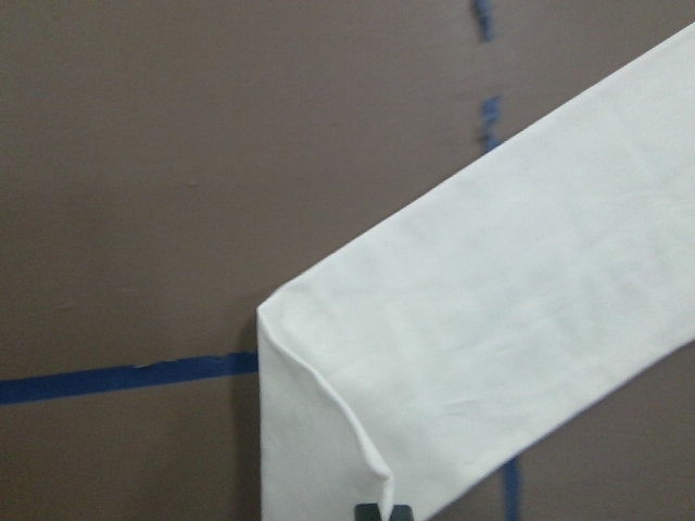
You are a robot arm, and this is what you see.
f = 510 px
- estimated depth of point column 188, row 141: 22.0 centimeters
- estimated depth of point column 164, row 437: 20.9 centimeters
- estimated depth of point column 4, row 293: 20.1 centimeters
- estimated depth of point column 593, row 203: 25.9 centimeters
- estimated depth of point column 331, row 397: 20.5 centimeters
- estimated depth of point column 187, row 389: 21.2 centimeters
